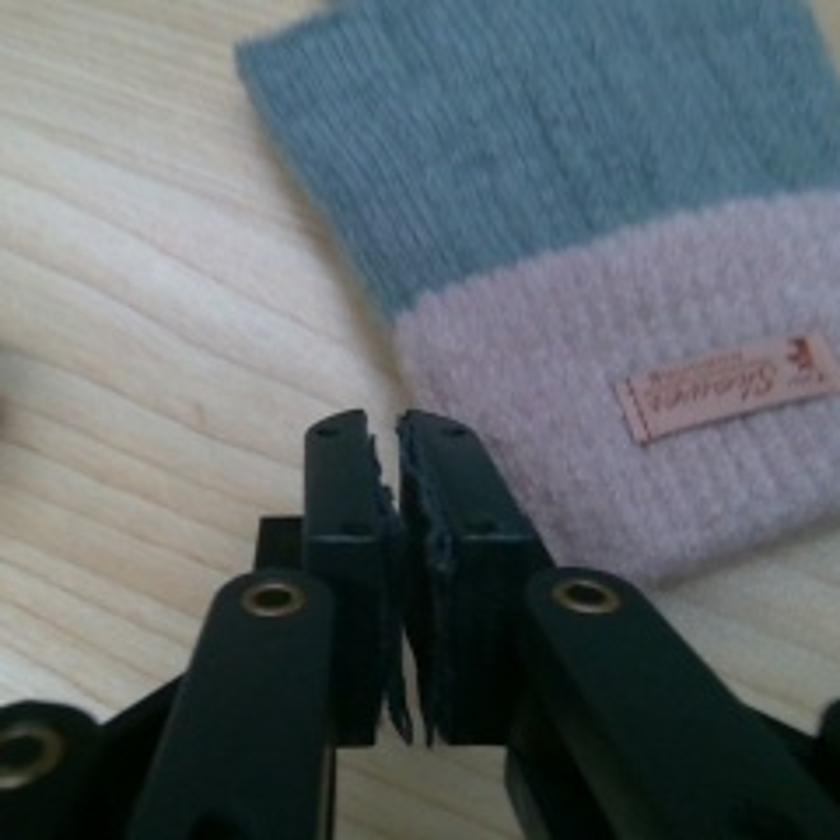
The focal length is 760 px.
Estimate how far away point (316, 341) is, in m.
0.134
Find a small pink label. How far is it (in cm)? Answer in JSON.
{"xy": [733, 390], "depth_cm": 11.7}
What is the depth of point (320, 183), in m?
0.134
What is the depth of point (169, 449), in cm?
12.9
